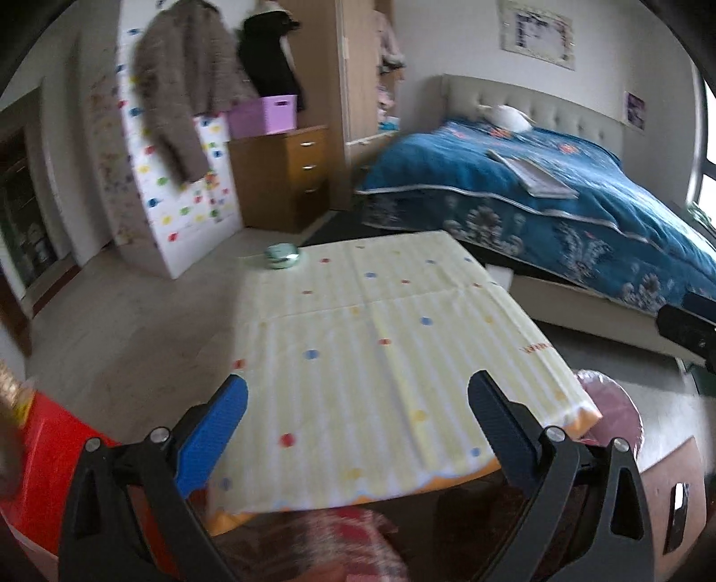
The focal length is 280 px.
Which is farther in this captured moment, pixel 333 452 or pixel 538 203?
pixel 538 203

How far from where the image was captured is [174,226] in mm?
1166

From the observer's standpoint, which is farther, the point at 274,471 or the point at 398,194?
the point at 398,194

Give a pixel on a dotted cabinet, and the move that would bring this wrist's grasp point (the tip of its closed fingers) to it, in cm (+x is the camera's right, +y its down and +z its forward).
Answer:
(188, 197), offset (-89.3, -59.1, 105.4)

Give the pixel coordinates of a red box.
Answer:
(49,456)

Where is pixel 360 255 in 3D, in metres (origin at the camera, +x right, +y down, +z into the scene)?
(0.006, -0.089, 0.517)

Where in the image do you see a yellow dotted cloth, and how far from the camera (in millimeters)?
[371, 340], 352 millimeters

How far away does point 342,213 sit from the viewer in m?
1.719

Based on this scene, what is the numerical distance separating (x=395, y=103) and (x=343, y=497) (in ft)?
8.980

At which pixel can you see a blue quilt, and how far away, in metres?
(537, 197), 0.508 metres

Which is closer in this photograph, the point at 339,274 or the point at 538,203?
the point at 339,274

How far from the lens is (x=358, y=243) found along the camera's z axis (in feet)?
1.825

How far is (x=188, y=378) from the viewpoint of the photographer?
805mm

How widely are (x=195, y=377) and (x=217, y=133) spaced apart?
1.305 metres

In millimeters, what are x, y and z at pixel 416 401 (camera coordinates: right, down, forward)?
(64, 107, 279)

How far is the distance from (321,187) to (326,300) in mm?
1373

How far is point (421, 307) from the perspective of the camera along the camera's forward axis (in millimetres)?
397

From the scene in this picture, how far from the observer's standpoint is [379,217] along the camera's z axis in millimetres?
750

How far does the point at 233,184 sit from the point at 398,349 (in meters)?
1.583

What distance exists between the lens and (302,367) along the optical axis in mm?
322

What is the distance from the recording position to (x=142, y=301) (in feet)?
3.754
